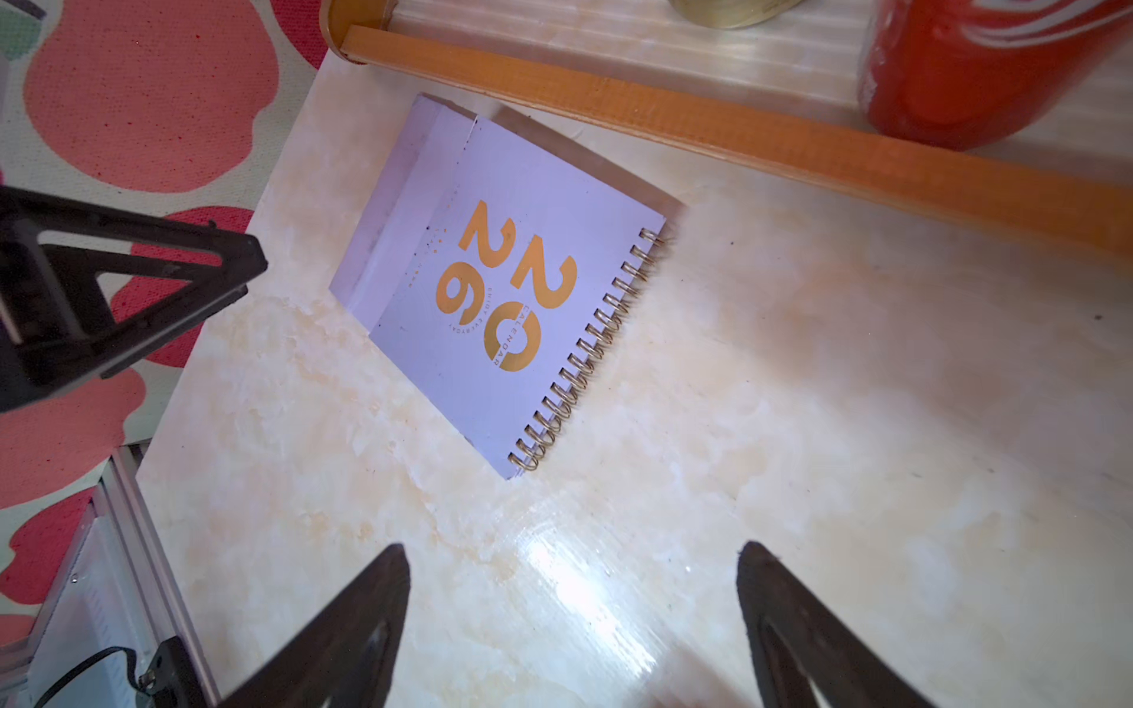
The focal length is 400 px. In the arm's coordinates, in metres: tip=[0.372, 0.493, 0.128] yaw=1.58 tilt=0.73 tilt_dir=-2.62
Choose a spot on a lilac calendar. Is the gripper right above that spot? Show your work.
Lilac calendar: at (510, 295)
Where the gripper would land: (658, 492)
Offset right in the image ≈ -0.077 m
Offset up in the image ≈ 0.094 m
Image right, in the arm's axes = (cos(yaw), sin(yaw)) = (cos(1.58), sin(1.58)) = (-0.009, 1.000)
Image up, in the arm's axes = (-sin(yaw), cos(yaw)) = (-1.000, -0.009)
Move = offset right × image right + offset up × image up = -0.077 × (-0.009, 1.000) + 0.094 × (-1.000, -0.009) = (-0.093, -0.078) m
New position = tip + move = (0.372, 0.493) + (-0.093, -0.078) = (0.279, 0.415) m
Distance to move = √((-0.093)² + (-0.078)²) = 0.121 m
Lined up (within 0.02 m)? 0.121 ≥ 0.02, so no
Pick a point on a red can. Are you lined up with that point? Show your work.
Red can: at (981, 61)
Where the gripper would land: (658, 492)
Offset right in the image ≈ 0.106 m
Offset up in the image ≈ 0.127 m
Image right, in the arm's axes = (cos(yaw), sin(yaw)) = (cos(1.58), sin(1.58)) = (-0.009, 1.000)
Image up, in the arm's axes = (-sin(yaw), cos(yaw)) = (-1.000, -0.009)
Move = offset right × image right + offset up × image up = 0.106 × (-0.009, 1.000) + 0.127 × (-1.000, -0.009) = (-0.128, 0.105) m
New position = tip + move = (0.372, 0.493) + (-0.128, 0.105) = (0.244, 0.598) m
Distance to move = √((-0.128)² + 0.105²) = 0.166 m
Lined up (within 0.02 m)? 0.166 ≥ 0.02, so no
